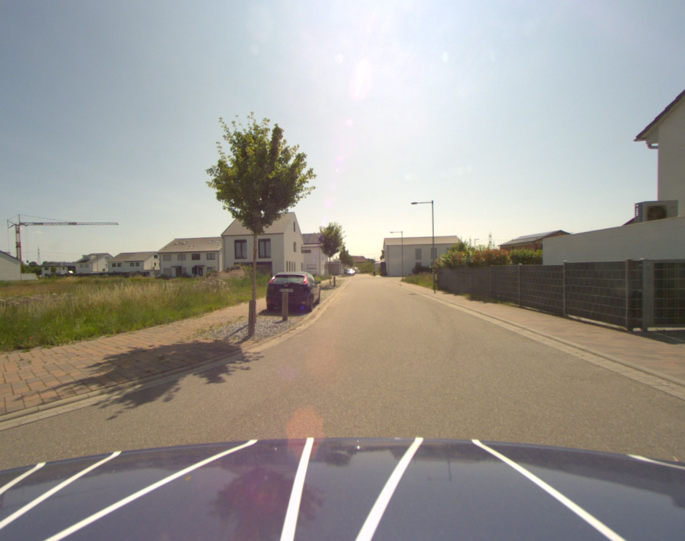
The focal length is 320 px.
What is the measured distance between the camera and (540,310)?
1068 cm

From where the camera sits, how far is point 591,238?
10.8 meters

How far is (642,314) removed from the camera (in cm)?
718

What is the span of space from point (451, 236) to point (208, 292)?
5956cm

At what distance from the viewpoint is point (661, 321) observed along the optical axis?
23.9 ft

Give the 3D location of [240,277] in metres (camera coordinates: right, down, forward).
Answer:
(-9.78, 0.69, 29.49)

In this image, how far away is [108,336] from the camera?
7.29m

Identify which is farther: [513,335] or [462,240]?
[462,240]

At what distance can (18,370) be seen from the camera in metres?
5.06

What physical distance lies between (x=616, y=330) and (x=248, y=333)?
8.11 m

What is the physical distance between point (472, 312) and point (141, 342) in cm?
1017

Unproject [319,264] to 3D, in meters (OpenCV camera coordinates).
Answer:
(-4.93, -1.30, 63.36)

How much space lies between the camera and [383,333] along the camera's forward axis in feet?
27.8

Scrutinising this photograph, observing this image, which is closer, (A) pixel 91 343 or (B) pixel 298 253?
(A) pixel 91 343

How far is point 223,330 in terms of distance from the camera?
28.7 feet

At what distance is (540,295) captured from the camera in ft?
34.9

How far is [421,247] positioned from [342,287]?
4004 cm

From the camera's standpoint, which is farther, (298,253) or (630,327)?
(298,253)

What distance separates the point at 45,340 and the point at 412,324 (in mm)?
8988

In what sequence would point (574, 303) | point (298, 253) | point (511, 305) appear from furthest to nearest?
point (298, 253) → point (511, 305) → point (574, 303)

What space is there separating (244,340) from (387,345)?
3.32 metres

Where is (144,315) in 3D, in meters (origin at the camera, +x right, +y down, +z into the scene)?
(-6.27, 1.40, 9.53)

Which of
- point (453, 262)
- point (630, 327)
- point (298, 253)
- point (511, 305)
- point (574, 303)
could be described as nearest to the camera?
point (630, 327)
